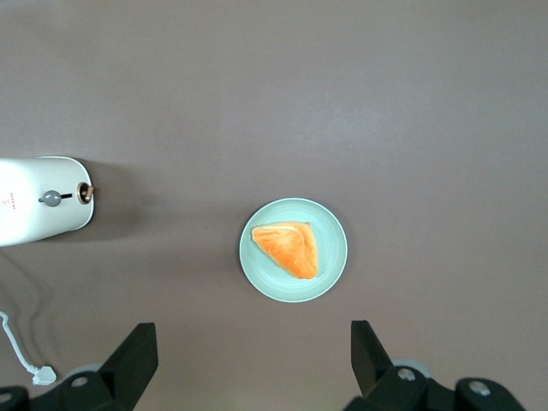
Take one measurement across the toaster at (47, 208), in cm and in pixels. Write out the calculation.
Actual size ≈ 13.4 cm
Opposite edges: (47, 157), (47, 237)
Apparent size = 237 − 157 = 80 px
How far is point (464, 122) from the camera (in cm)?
60.5
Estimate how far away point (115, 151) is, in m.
0.61
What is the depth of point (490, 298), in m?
0.65
